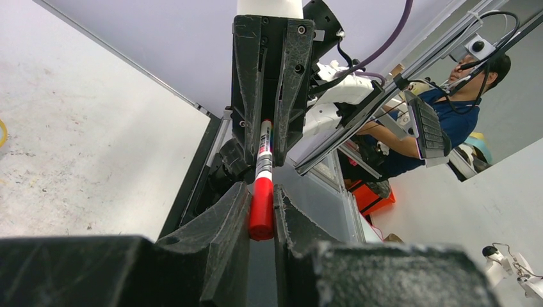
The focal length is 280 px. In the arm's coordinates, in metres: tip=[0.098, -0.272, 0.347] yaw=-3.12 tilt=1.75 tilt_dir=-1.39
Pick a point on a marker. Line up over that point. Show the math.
Marker: pixel (260, 214)
Where the gripper would land: (260, 188)
Gap right in the image: about -0.004 m
Gap up in the image: about -0.026 m
Image right, in the arm's axes = (cos(yaw), sin(yaw)) = (cos(-3.12), sin(-3.12)) = (-1.000, -0.022)
Image up, in the arm's axes = (-sin(yaw), cos(yaw)) = (0.022, -1.000)
Move = gap right * image right + gap up * image up = -0.004 * (-1.000, -0.022) + (-0.026) * (0.022, -1.000) = (0.003, 0.026) m
New position = tip + move = (0.098, -0.272) + (0.003, 0.026) = (0.101, -0.246) m
Distance to move = sqrt(0.003^2 + 0.026^2) = 0.026 m
Lined up before the move (within 0.02 m)? 0.026 >= 0.02, so no
